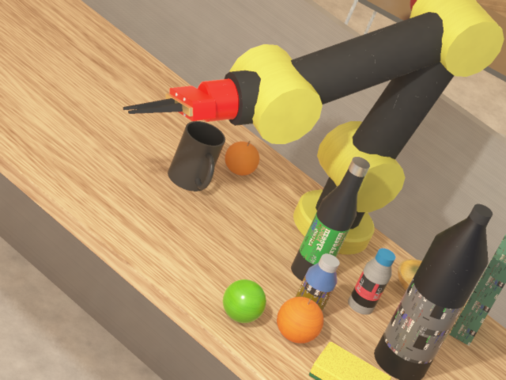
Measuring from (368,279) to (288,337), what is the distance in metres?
0.189

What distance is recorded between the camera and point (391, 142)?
246.9 cm

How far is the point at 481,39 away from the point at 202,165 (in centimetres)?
50.7

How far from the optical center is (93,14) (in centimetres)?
291.6

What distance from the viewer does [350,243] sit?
8.348 ft

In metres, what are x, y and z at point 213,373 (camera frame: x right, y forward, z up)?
(-0.088, 3.405, -0.413)

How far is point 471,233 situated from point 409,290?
14.6cm

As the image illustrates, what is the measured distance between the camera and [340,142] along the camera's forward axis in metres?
2.512

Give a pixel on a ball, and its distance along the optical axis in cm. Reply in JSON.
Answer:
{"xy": [244, 301], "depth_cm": 227.3}

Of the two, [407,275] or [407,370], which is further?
[407,275]

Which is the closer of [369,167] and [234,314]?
[234,314]

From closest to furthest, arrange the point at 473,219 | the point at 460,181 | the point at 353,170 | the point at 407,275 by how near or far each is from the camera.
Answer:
the point at 473,219 < the point at 353,170 < the point at 407,275 < the point at 460,181

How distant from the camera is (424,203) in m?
2.942

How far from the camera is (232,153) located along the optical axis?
2.614m

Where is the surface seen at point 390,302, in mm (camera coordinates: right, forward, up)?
(227, 2498, -186)

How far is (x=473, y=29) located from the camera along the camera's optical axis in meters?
2.347

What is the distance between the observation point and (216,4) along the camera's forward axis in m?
3.120

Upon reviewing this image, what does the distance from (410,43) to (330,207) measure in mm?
287
